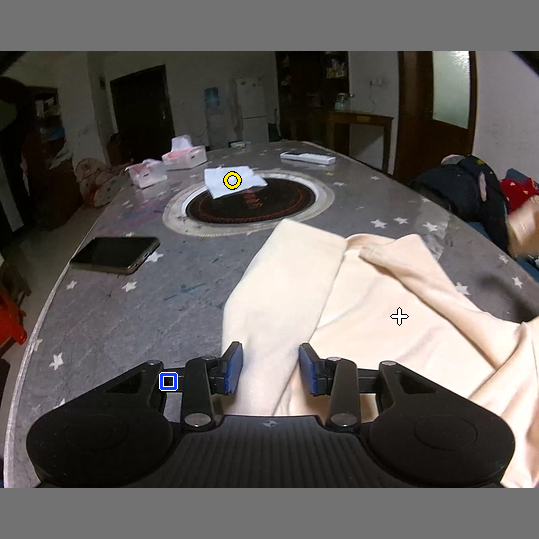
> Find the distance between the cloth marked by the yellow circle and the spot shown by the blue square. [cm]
49.1 cm.
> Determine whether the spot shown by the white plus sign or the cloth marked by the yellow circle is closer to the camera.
The spot shown by the white plus sign.
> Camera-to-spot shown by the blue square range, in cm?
9.2 cm.
